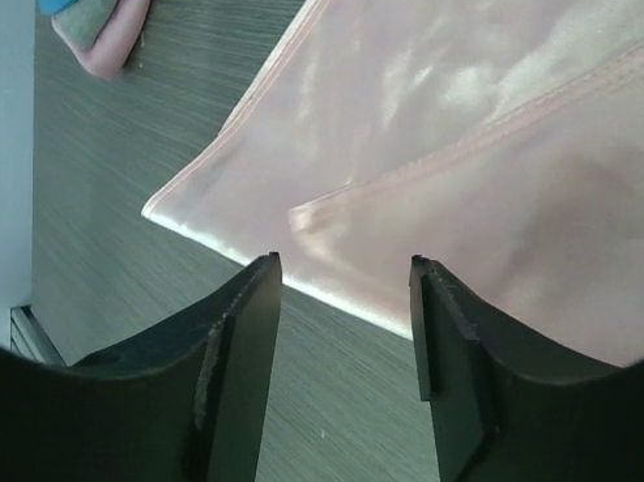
Input: Relative to the gripper, is the grey cloth at 85,16 on the left?
Output: yes
Input: Is the pale pink cloth at 102,60 further left than the gripper is?
Output: yes
